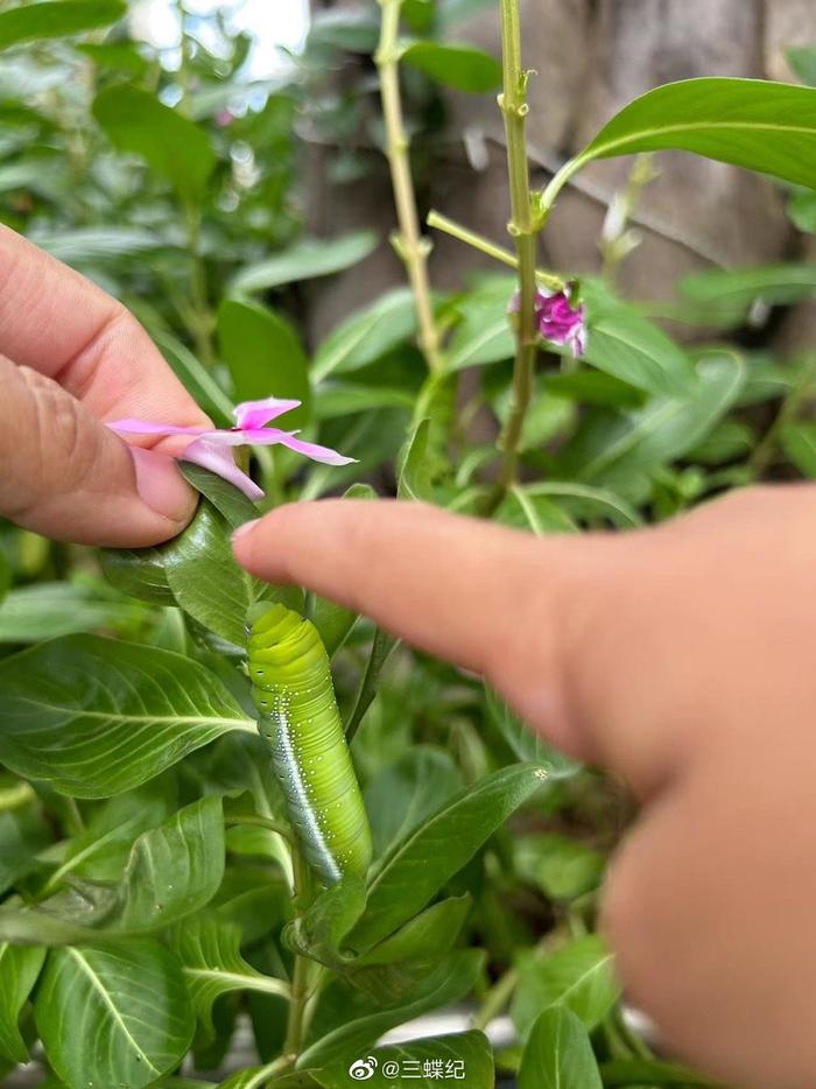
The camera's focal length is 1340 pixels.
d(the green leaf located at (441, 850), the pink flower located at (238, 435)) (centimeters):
9.1
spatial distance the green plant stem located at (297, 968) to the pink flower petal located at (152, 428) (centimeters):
11.8
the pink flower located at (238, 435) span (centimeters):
4.8
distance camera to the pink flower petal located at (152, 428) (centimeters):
26.8
